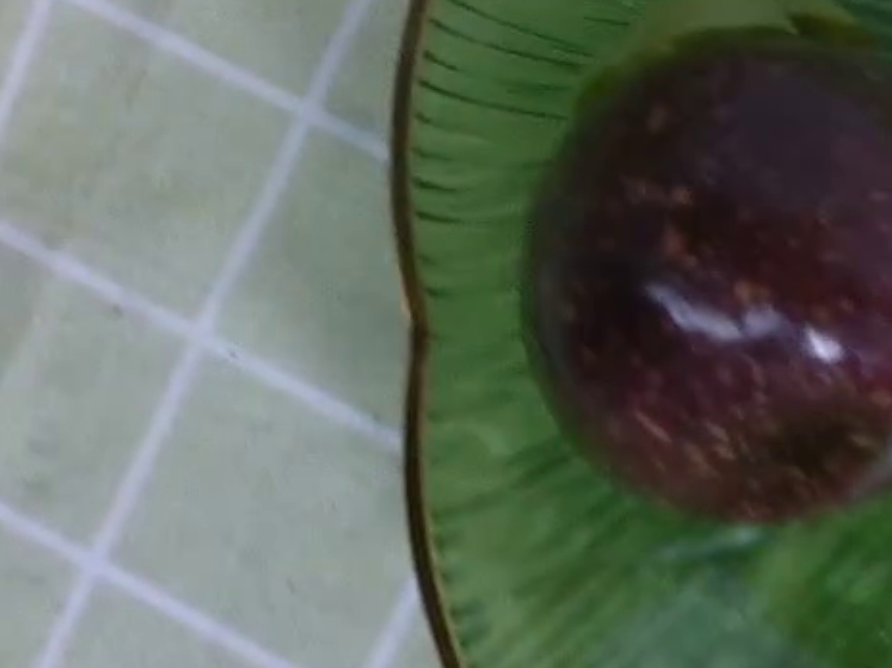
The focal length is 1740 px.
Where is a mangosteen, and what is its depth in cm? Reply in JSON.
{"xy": [765, 287], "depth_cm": 20.2}
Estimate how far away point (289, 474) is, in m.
0.280
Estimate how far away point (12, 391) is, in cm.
28.9
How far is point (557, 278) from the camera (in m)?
0.214
